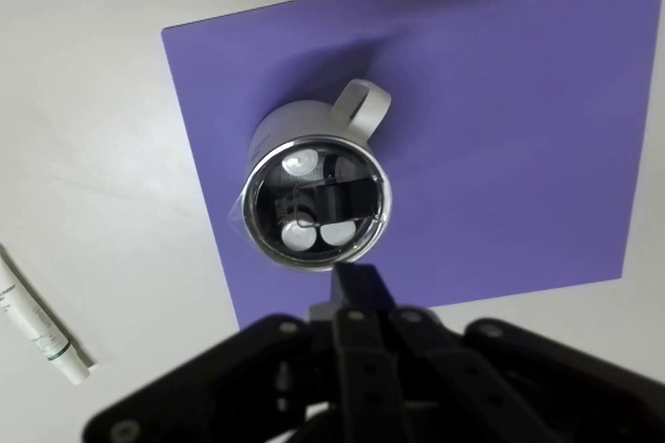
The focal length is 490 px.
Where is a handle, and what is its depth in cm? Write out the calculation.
Position in the image: (362, 105)
Endpoints: (348, 127), (375, 85)
Size in the image = √((375 - 348)² + (127 - 85)²) = 50 px
True size ≈ 2.7 cm
Distance = focal length · true size / size in the image = 490 · 2.7 / 50 = 26.5 cm
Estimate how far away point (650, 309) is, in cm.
42.5
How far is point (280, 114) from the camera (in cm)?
32.1
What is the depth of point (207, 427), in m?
0.090
